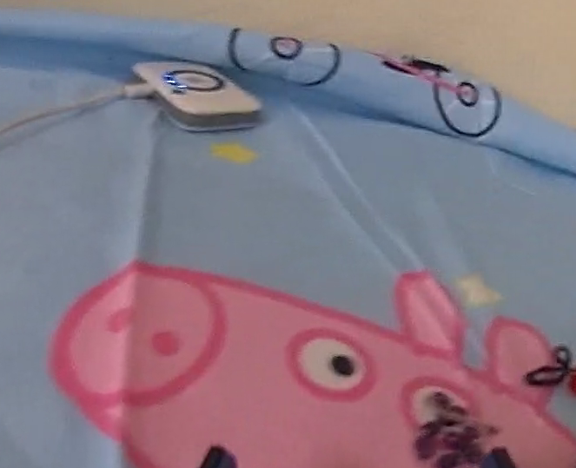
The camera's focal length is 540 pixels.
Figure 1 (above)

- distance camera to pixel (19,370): 15.4 cm
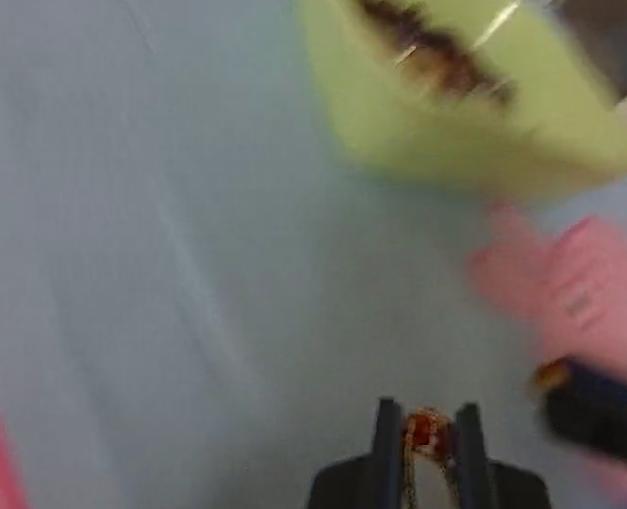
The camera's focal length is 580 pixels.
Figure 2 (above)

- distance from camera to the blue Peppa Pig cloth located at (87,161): 17.1 cm
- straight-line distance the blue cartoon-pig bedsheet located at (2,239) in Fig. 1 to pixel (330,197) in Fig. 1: 16.7 cm
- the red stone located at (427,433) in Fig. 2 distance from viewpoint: 12.6 cm
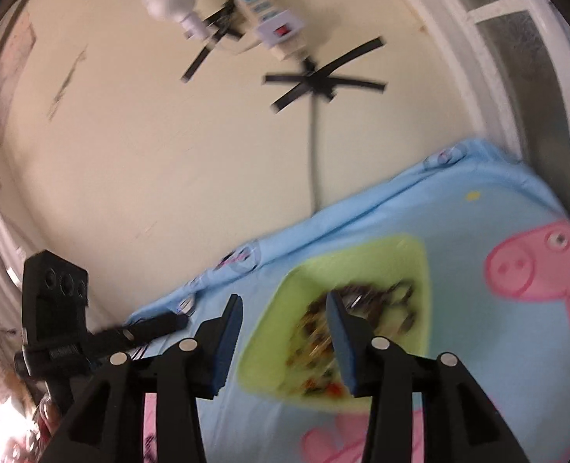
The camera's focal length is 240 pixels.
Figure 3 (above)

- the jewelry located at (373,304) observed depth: 22.1 cm
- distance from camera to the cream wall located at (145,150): 42.4 cm
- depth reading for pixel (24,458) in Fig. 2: 11.5 cm
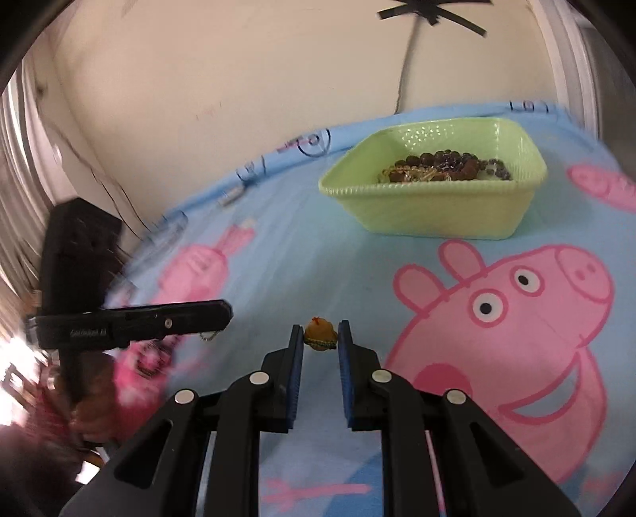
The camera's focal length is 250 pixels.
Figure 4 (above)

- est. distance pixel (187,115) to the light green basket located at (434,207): 59.3 cm
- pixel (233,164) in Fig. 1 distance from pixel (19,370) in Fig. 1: 16.8 cm
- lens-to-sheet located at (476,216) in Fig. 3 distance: 22.9 cm
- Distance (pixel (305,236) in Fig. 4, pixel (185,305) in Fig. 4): 14.0 cm
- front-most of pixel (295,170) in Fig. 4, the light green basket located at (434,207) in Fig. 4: the light green basket located at (434,207) in Fig. 4
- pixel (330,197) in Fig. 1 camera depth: 28.8 cm
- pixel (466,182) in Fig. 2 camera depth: 24.0 cm
